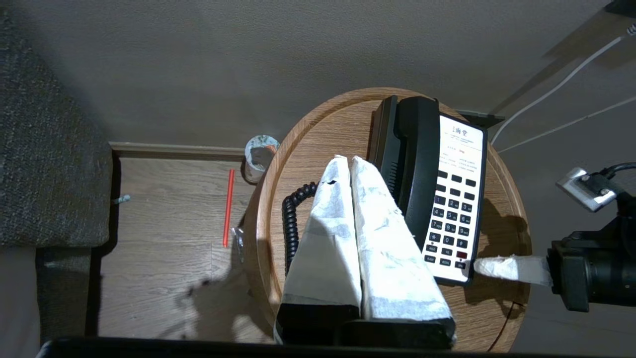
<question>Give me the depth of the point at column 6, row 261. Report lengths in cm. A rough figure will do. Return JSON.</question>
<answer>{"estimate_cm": 41}</answer>
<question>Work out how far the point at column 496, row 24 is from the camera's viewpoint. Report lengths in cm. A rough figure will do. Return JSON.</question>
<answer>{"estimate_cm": 45}</answer>
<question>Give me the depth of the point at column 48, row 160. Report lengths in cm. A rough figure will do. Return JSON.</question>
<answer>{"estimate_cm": 46}</answer>
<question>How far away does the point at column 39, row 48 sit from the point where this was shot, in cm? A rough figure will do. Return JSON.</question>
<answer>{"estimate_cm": 45}</answer>
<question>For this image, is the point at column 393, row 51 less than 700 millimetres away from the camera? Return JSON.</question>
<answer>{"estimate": true}</answer>
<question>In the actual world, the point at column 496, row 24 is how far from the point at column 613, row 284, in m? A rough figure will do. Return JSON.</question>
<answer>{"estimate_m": 0.36}</answer>
